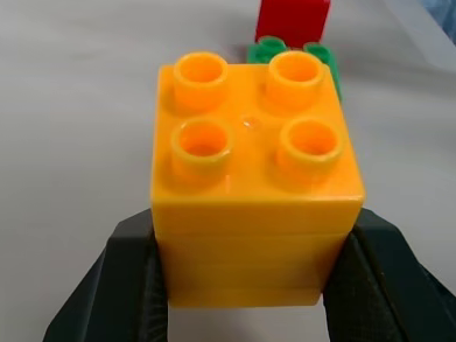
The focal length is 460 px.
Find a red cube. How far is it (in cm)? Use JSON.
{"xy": [296, 1], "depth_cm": 20.2}
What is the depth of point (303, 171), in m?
0.070
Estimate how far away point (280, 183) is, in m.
0.072
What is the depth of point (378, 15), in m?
0.283
